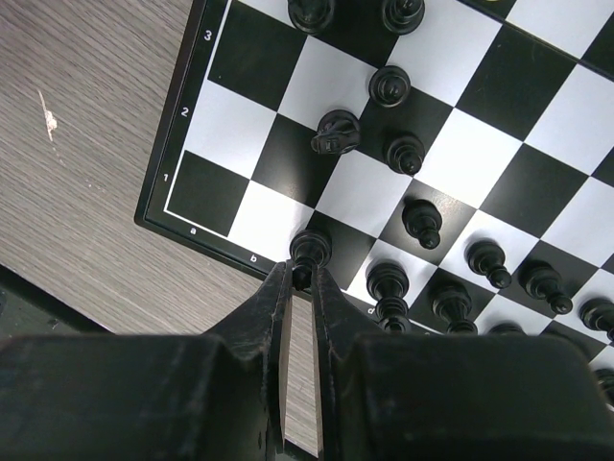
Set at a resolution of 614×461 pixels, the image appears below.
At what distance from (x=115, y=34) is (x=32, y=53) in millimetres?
43

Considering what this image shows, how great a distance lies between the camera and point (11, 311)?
0.23 m

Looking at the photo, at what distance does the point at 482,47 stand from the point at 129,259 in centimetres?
19.7

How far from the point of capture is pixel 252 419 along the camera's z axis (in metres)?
0.06

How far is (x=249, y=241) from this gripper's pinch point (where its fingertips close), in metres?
0.04

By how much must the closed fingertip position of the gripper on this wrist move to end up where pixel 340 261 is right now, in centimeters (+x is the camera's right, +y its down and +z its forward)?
(1.8, -0.3, 2.7)

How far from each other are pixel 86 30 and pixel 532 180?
20.2 cm

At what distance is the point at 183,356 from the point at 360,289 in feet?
0.50

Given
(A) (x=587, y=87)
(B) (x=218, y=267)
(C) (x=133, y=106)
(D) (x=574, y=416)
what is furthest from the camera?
(B) (x=218, y=267)

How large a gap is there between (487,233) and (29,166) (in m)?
0.23

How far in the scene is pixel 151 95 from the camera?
172mm

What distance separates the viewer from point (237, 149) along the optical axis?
0.16 m

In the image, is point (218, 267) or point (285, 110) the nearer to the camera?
point (285, 110)

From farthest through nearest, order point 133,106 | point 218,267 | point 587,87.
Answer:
point 218,267 > point 133,106 > point 587,87

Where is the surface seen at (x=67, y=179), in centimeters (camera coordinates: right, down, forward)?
(-12.5, -2.6, 19.3)

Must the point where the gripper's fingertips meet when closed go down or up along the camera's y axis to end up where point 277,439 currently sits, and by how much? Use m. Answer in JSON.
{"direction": "down", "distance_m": 0.032}

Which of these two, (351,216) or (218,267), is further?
(218,267)

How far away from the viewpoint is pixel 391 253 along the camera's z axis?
172 mm

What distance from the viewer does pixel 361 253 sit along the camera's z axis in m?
0.17

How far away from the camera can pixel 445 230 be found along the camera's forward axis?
0.542 ft

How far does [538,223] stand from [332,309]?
0.375 ft

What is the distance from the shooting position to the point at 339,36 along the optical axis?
0.14 m

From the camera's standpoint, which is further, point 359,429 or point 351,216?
point 351,216

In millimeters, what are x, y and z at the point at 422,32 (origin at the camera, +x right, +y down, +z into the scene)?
(42, -72, 137)

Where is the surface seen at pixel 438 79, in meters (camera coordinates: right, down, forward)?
(0.050, -0.057, 0.142)

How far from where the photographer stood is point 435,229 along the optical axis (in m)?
0.15

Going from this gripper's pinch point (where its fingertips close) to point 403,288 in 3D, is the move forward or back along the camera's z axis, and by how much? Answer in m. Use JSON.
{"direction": "forward", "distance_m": 0.020}
